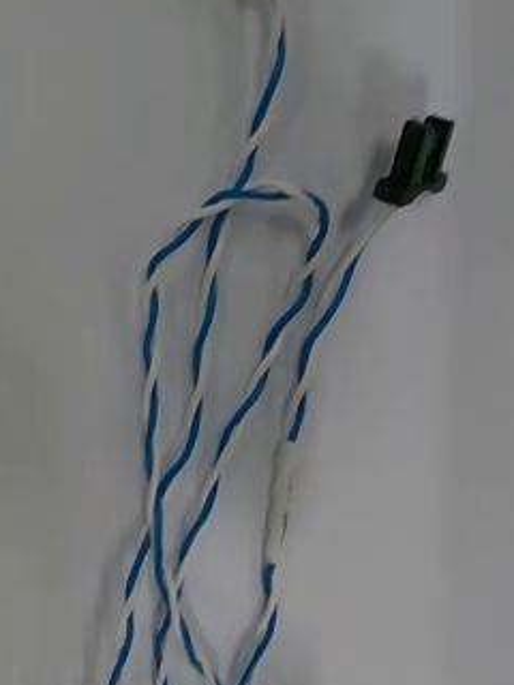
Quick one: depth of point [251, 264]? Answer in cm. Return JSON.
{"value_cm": 11.9}
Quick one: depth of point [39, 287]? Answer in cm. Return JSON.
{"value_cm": 11.5}
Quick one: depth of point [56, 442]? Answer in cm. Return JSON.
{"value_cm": 12.2}
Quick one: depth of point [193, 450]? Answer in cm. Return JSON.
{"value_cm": 12.6}
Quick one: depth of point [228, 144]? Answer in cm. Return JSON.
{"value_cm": 11.4}
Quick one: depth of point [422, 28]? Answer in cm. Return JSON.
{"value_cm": 11.4}
